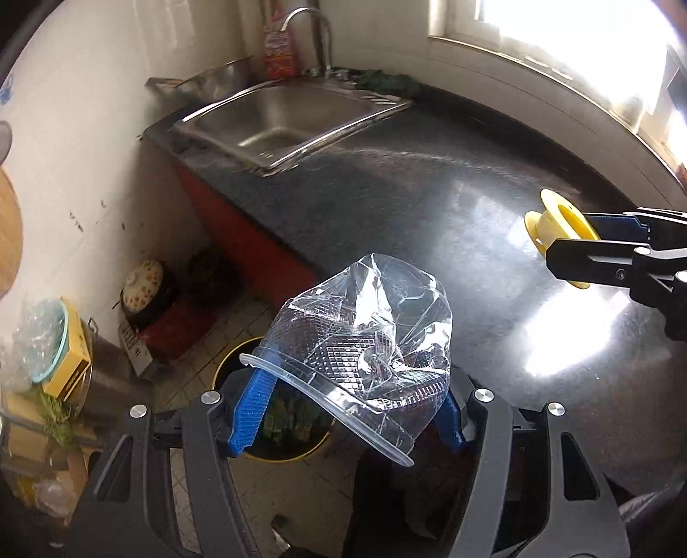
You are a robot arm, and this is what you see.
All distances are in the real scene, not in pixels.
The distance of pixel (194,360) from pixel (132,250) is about 21.0 in.
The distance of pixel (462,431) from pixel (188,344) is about 46.4 in.
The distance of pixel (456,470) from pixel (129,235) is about 59.1 in.
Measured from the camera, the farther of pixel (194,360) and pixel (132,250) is pixel (194,360).
